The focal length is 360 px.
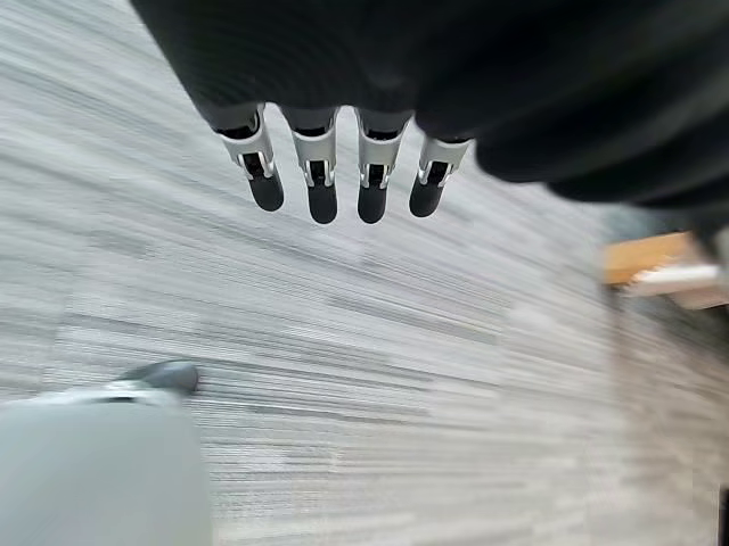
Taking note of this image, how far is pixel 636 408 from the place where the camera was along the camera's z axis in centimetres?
98.5

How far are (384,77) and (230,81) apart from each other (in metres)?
0.03

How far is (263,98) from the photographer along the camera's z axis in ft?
0.25

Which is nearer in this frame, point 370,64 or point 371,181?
point 370,64

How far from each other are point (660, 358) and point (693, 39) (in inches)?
53.11

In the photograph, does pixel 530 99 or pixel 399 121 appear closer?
pixel 530 99

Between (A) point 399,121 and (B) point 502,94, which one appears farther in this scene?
(A) point 399,121

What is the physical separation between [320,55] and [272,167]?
0.09 meters

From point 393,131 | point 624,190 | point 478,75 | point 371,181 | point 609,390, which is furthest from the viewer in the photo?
point 609,390

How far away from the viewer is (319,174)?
0.15 metres

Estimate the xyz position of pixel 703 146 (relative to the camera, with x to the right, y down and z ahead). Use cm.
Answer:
(6.9, -3.0, 7.2)

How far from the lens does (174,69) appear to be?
0.246ft

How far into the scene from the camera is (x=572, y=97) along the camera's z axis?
0.06 metres

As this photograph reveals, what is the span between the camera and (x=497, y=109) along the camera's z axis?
0.07 metres

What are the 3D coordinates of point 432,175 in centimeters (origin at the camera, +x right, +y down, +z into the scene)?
(2.9, -5.5, 16.8)

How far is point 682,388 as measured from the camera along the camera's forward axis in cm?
116.5

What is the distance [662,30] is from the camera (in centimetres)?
4.8

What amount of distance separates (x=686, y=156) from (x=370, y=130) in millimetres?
83

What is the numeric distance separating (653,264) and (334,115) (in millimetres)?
1115

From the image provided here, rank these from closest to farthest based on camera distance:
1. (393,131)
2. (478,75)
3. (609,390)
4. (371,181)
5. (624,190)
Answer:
(478,75)
(624,190)
(393,131)
(371,181)
(609,390)

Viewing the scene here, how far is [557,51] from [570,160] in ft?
0.09

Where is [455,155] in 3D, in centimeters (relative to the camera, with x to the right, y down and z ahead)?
(3.7, -6.0, 15.5)

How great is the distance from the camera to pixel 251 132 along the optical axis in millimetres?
116
